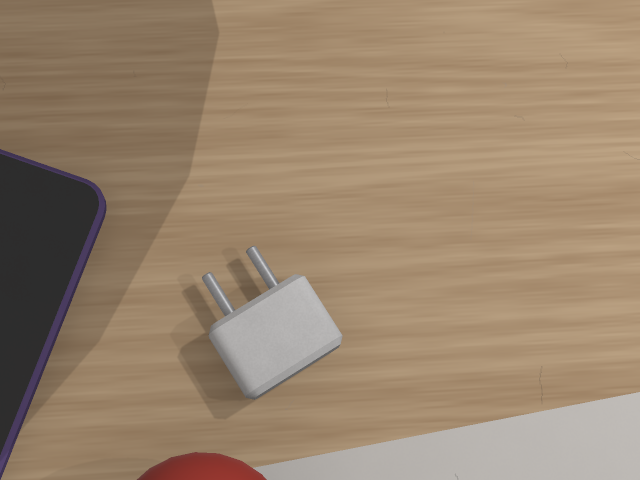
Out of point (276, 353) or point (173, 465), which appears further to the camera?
point (276, 353)

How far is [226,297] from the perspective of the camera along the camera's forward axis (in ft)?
1.393

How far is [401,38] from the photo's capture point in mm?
461

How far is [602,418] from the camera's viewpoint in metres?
0.433

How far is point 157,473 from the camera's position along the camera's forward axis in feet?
1.240

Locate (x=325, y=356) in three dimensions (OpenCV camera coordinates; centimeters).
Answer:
(0.2, 4.3, 43.2)

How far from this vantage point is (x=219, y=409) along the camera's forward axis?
426 millimetres

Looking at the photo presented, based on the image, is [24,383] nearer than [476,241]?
Yes

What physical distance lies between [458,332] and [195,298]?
9.9cm

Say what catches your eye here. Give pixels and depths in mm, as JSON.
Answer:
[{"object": "plug", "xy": [271, 331], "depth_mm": 415}]

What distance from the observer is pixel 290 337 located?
16.35 inches

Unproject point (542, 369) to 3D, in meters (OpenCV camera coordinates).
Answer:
(0.083, 0.049, 0.436)

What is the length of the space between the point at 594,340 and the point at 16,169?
22.6 centimetres

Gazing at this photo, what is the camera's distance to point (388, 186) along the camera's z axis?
44.8cm

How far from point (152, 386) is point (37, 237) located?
6.9cm

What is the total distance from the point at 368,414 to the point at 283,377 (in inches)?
1.48

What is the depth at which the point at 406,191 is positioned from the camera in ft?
1.469
